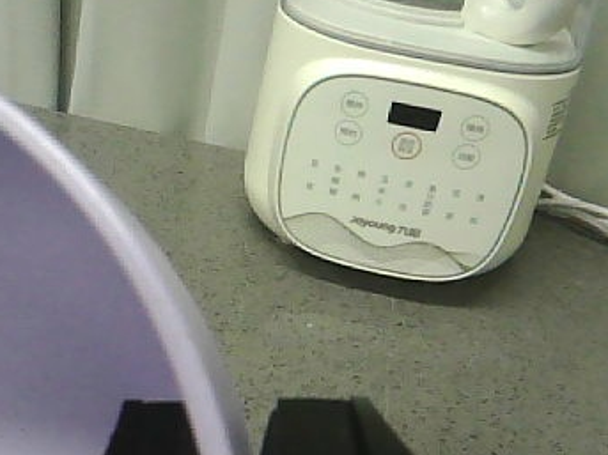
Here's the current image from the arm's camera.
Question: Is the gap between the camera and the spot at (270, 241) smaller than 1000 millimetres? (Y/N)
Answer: Y

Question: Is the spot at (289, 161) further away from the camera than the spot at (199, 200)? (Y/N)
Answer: N

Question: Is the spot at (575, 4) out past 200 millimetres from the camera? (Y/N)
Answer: Y

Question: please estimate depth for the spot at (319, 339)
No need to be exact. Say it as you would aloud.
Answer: Five hundred forty millimetres

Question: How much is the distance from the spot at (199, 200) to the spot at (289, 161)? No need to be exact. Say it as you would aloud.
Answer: One hundred thirty-three millimetres

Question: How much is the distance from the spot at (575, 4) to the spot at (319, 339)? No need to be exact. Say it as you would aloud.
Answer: Two hundred fifty-two millimetres

